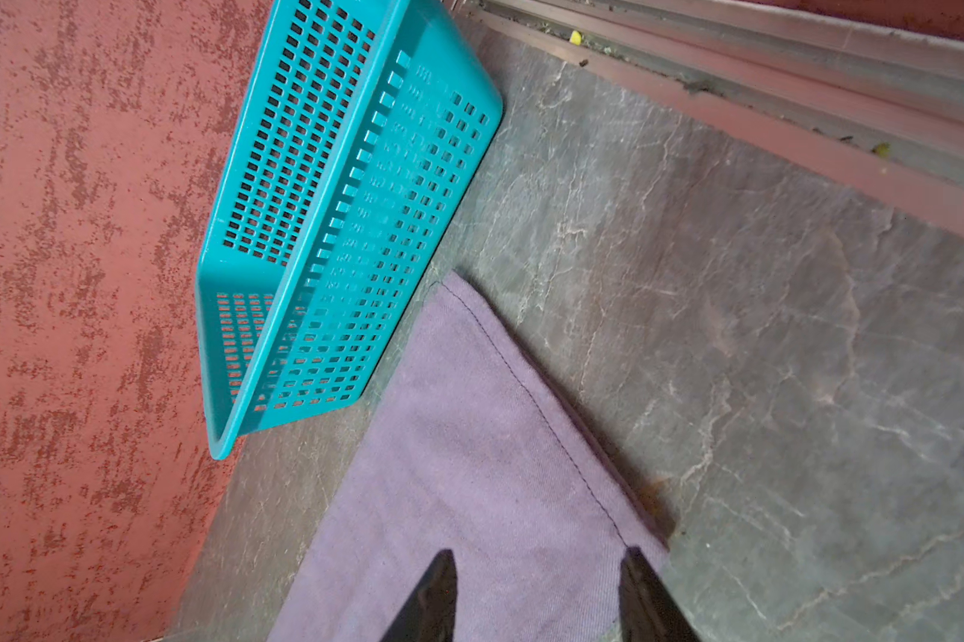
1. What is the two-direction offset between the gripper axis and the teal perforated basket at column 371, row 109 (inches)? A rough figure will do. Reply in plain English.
To center the teal perforated basket at column 371, row 109 on the tool axis, the gripper moves 3 in to the left and 4 in up.
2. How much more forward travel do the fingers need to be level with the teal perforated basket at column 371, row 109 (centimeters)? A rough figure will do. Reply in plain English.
The approach-axis offset between the TCP and the teal perforated basket at column 371, row 109 is 19 cm.
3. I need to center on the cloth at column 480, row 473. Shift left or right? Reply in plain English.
In the photo, the cloth at column 480, row 473 is found to the left of the gripper.
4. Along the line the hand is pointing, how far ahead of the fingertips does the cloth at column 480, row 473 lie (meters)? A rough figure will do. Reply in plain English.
The gripper's remaining advance to be level with the cloth at column 480, row 473 is 0.14 m.
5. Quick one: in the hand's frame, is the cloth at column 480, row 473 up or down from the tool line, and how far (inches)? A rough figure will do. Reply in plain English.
The up/down move of the end effector in its own frame that lines it up with the cloth at column 480, row 473 is 4 in down.
